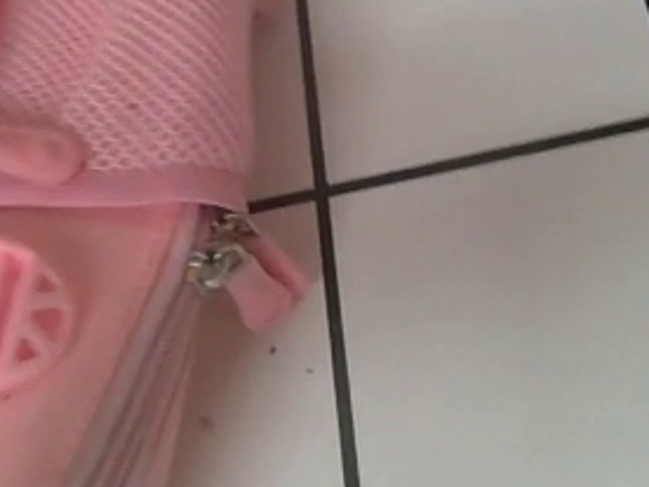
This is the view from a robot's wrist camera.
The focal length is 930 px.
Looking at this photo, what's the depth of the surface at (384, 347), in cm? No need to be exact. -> 24 cm
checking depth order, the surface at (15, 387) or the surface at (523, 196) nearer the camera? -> the surface at (15, 387)
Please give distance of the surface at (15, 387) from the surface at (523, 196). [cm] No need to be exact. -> 13 cm
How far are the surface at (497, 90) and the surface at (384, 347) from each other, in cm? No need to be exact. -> 8 cm
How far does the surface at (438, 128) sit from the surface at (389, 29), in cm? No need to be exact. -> 4 cm
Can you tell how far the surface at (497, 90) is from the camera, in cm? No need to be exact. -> 26 cm
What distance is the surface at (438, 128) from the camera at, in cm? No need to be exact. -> 26 cm
